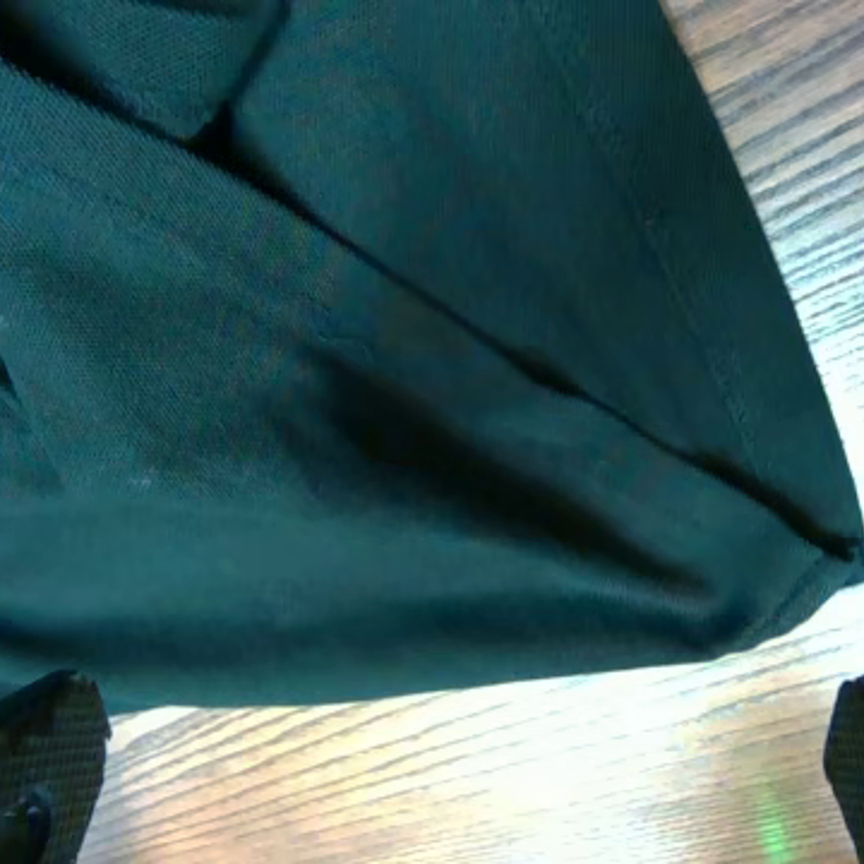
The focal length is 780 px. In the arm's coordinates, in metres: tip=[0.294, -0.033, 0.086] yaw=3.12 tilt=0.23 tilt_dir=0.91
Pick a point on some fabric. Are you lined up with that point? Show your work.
Fabric: pixel (262, 382)
Spot straight below the gripper: (528, 344)
Error right in the picture ~ -0.062 m
Error up in the picture ~ -0.013 m
Picture right, in the arm's axes = (cos(yaw), sin(yaw)) = (cos(3.12), sin(3.12)) = (-1.000, 0.022)
Picture up, in the arm's axes = (-sin(yaw), cos(yaw)) = (-0.022, -1.000)
Move = error right * picture right + error up * picture up = -0.062 * (-1.000, 0.022) + (-0.013) * (-0.022, -1.000) = (0.062, 0.012) m
New position = tip + move = (0.294, -0.033) + (0.062, 0.012) = (0.356, -0.021) m
Distance to move = sqrt(0.062**2 + 0.012**2) = 0.063 m
Lined up (within 0.02 m)? 0.063 >= 0.02, so no
